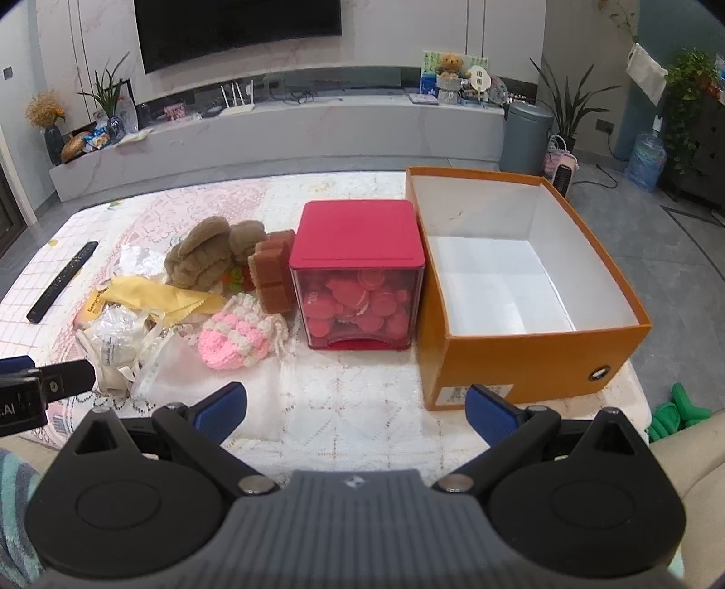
Find the yellow cloth. Give the pixel, then the depth in mm.
Answer:
column 154, row 292, 356 mm
Can you see whether the spot at column 510, row 98 or the brown sponge block is farther from the camera?
Answer:
the spot at column 510, row 98
Which one's nearer, the spot at column 503, row 185 or the spot at column 571, row 173?
Answer:
the spot at column 503, row 185
Find an orange box and give the pixel.
Answer:
column 521, row 358
